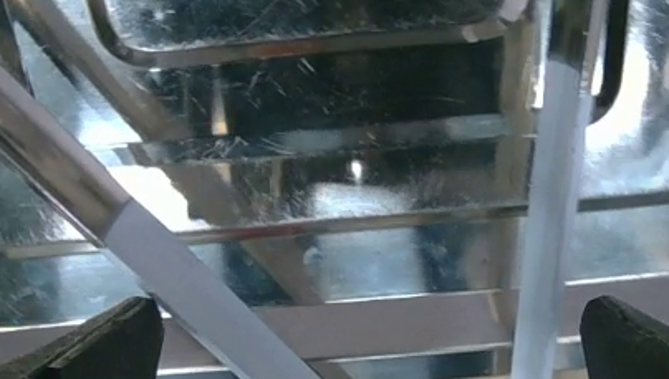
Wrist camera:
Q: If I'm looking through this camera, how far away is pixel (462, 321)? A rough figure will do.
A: 18 cm
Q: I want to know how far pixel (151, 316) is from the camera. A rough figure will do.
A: 15 cm
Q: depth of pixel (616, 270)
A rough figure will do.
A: 18 cm
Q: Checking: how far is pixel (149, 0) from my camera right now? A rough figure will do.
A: 15 cm
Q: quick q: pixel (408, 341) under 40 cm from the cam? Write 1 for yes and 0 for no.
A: 1
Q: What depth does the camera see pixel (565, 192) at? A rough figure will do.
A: 16 cm
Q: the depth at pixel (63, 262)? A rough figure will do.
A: 18 cm
